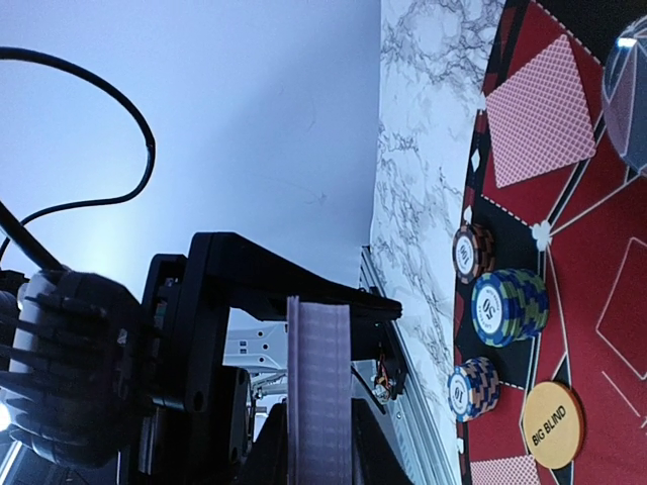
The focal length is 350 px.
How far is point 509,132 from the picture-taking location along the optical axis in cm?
18.4

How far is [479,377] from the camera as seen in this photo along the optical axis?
0.196 meters

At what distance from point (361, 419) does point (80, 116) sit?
0.697 metres

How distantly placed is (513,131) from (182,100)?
522mm

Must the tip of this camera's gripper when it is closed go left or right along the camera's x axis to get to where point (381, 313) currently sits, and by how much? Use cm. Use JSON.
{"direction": "right", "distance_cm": 2.6}

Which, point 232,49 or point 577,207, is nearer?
point 577,207

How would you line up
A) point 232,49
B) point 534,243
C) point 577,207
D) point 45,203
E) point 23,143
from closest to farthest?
point 577,207 → point 534,243 → point 232,49 → point 23,143 → point 45,203

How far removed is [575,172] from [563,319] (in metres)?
0.072

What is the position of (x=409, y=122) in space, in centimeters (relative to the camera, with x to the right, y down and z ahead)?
(10.8, -13.4, 37.5)

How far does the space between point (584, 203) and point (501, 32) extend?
12.4cm

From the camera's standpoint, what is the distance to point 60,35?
0.443 m

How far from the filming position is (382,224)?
0.523 metres

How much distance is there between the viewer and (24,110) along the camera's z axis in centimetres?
50.3

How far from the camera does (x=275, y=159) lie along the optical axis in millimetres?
599

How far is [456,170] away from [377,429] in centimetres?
24.1

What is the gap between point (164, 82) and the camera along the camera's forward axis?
512 millimetres

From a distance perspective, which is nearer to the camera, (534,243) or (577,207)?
(577,207)

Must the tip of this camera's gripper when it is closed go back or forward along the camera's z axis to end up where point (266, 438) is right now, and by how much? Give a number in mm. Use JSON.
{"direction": "back", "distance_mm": 21}

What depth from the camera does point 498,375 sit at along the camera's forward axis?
0.196m

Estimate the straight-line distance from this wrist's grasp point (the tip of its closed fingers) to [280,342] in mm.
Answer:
362

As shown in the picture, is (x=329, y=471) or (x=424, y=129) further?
(x=424, y=129)

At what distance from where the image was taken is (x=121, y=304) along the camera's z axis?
0.068m

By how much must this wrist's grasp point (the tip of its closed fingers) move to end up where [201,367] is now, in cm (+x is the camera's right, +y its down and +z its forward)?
(-4.3, -0.5, 2.5)

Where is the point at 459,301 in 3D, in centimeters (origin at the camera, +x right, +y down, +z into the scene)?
(11.6, 5.0, 26.2)

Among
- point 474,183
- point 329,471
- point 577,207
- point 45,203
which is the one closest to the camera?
point 329,471

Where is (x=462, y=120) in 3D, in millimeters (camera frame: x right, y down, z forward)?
(117, -94, 249)
